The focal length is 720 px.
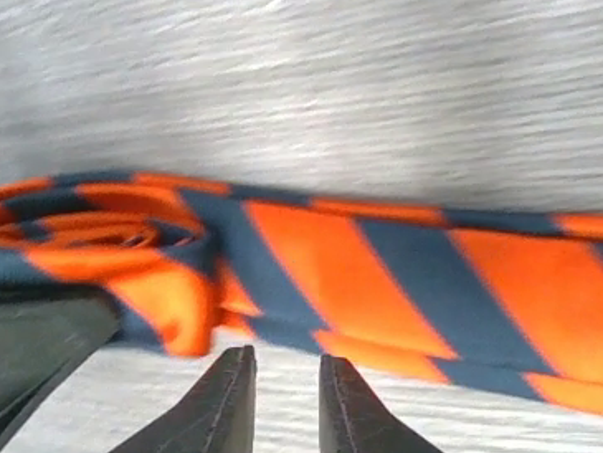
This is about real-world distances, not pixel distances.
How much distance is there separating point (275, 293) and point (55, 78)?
0.095 metres

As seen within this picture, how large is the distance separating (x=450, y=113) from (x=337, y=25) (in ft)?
0.113

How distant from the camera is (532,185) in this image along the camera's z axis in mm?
168

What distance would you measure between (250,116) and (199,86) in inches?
0.68

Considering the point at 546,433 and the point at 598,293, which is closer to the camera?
the point at 598,293

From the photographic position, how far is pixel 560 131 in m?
0.161

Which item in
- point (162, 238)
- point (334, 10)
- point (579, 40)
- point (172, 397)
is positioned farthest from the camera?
point (172, 397)

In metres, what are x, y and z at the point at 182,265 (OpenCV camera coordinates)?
(-0.032, 0.011, 0.193)

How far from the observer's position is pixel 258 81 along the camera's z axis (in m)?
0.191

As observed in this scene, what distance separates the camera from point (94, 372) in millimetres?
257

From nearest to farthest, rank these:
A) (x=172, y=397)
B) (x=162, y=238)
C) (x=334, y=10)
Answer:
(x=334, y=10)
(x=162, y=238)
(x=172, y=397)

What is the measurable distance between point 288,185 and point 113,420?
0.409 ft

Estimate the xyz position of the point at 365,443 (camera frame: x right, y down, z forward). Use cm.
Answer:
(0.9, 2.9, 9.4)

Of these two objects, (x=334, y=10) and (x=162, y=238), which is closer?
(x=334, y=10)

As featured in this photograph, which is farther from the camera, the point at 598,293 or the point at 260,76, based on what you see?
the point at 260,76

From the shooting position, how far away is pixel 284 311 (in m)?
0.197

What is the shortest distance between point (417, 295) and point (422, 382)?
0.033 m

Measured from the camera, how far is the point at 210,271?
0.201 m

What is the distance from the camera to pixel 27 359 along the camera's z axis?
189 millimetres

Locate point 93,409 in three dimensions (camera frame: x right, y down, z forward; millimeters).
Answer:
(-79, 69, 264)

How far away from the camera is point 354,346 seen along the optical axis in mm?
196

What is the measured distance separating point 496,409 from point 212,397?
0.338 feet

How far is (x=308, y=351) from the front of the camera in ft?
0.673
